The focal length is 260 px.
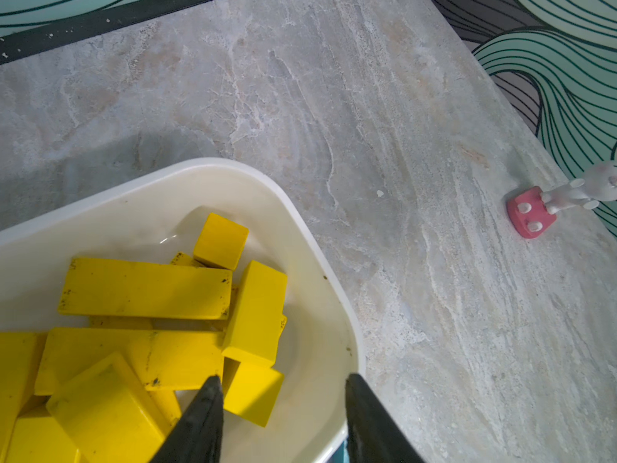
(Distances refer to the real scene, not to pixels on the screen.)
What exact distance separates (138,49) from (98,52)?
0.030 m

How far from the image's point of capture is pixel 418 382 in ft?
0.790

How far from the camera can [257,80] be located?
10.05 inches

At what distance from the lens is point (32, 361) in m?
0.119

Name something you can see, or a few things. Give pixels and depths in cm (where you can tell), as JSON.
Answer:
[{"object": "white rabbit figurine", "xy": [607, 181]}, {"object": "black strip", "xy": [39, 36], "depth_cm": 19.6}, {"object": "wave-patterned wall", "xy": [579, 60], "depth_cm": 42.8}, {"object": "grey marbled tabletop", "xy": [359, 100], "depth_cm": 30.5}, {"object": "white tray", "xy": [314, 251], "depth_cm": 15.6}]

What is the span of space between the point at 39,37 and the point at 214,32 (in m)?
0.143

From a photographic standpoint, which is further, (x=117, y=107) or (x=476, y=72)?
(x=476, y=72)

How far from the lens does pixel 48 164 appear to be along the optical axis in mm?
165

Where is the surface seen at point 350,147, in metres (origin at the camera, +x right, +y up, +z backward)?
(0.042, 0.082, -0.281)

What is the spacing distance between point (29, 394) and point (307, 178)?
228 mm

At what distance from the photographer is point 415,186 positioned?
30.5 cm

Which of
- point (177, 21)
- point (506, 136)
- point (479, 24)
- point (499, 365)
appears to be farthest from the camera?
point (479, 24)

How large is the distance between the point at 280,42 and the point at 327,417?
32.0 cm

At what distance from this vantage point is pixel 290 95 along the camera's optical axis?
0.877 feet

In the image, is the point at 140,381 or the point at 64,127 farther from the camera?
the point at 64,127

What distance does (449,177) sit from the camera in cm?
33.2

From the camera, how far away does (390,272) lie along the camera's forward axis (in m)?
0.260

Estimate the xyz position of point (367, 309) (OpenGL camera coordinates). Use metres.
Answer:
(0.052, -0.066, -0.239)
